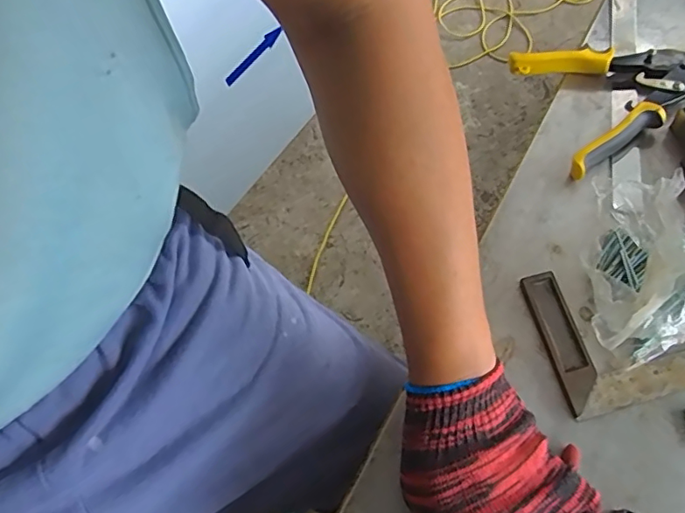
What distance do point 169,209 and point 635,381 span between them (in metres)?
0.341

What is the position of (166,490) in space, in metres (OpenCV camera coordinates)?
(-0.116, 0.159, 0.406)

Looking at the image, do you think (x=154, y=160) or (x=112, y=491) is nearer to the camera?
(x=154, y=160)

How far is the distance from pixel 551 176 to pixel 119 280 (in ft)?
1.202

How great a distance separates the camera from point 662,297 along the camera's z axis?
341 millimetres

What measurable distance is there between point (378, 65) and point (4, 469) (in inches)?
12.79

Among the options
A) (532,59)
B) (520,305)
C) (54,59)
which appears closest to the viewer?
(54,59)

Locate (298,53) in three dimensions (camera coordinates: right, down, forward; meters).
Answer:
(-0.023, -0.116, 0.306)

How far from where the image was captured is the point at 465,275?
33.0 cm

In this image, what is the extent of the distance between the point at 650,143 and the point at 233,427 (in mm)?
446

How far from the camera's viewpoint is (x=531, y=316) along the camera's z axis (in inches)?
16.66

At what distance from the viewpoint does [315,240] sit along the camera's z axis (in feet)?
4.468

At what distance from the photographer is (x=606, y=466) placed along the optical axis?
36.7cm

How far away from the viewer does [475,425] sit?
342 millimetres

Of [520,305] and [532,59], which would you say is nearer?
[520,305]

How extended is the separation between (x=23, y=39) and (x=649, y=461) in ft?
1.395

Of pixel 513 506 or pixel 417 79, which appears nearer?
pixel 417 79

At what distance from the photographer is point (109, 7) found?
0.230 metres

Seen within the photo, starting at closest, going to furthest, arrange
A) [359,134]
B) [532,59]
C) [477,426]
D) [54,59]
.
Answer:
1. [54,59]
2. [359,134]
3. [477,426]
4. [532,59]

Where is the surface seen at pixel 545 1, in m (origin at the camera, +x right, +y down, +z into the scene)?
(0.648, -0.812, 1.595)

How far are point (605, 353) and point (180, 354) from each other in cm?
30.9

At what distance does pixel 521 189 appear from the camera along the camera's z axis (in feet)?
1.564

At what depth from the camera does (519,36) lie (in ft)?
5.234
